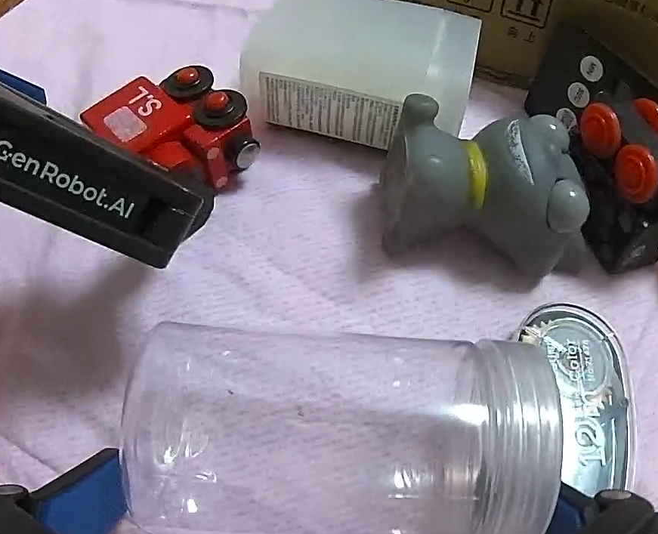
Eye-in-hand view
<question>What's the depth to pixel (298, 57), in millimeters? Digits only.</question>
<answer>191</answer>
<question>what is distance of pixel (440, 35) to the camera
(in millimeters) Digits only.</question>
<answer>192</answer>
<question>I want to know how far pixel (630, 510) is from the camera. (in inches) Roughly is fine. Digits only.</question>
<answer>3</answer>
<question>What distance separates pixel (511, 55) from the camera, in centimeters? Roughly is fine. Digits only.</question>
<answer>23</answer>
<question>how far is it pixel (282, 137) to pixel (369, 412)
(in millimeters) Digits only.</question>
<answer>137</answer>
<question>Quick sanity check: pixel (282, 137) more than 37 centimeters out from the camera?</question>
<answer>No</answer>
